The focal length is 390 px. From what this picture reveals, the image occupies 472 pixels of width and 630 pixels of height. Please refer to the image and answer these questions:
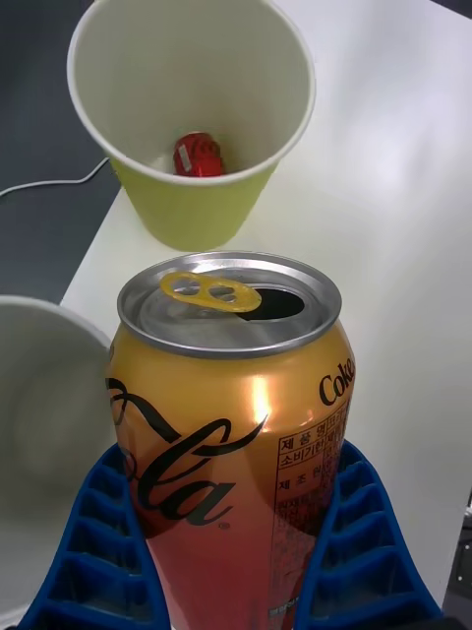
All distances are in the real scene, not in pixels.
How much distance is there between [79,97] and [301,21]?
0.525 meters

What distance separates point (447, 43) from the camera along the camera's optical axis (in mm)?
667

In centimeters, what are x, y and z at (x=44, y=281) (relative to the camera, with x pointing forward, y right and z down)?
(127.0, -62.7, -11.9)

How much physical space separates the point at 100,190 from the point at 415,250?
112.0cm

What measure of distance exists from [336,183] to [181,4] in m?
0.320

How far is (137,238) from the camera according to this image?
539 mm

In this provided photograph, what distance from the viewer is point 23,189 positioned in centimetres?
132.1

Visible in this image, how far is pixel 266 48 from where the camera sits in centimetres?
37.4

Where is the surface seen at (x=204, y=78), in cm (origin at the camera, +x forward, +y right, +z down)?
(43.9, -3.5, -27.3)

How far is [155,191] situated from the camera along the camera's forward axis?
0.338 metres

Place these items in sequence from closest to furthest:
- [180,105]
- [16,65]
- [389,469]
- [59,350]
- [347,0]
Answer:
[59,350]
[180,105]
[389,469]
[347,0]
[16,65]

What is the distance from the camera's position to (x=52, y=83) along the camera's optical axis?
1410 mm

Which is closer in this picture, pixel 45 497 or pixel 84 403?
pixel 45 497

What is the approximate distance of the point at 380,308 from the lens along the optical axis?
0.556m

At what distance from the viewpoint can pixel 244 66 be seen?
0.407 meters

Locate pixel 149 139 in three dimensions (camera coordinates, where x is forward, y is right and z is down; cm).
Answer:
(49.4, -10.9, -22.8)

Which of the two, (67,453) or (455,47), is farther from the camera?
(455,47)

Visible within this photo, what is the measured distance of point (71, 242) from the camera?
130.2 centimetres

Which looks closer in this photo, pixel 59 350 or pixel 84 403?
pixel 59 350

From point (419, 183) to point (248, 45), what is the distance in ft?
1.173

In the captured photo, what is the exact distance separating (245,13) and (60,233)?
3.665ft

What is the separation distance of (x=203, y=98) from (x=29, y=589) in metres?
0.504

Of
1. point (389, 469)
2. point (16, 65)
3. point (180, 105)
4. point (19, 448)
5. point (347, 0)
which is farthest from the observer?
point (16, 65)
